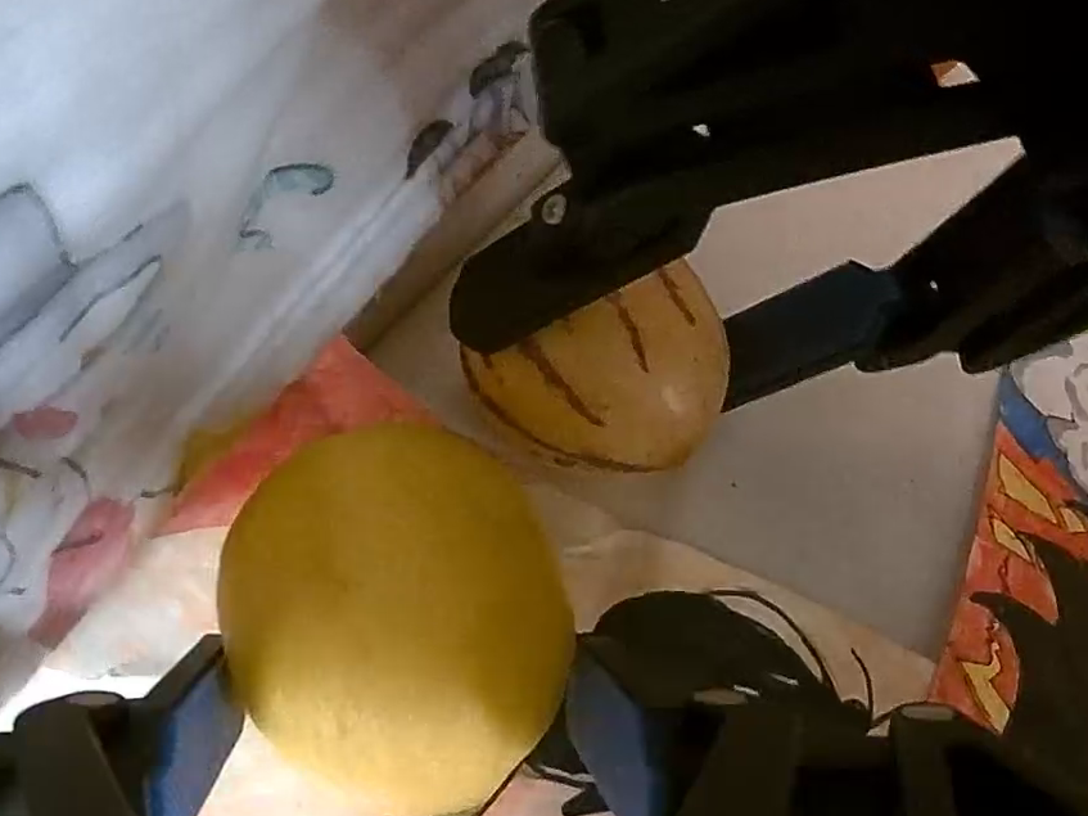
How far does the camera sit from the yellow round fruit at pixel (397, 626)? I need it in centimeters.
12 cm
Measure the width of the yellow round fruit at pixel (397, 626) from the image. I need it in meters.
0.05 m
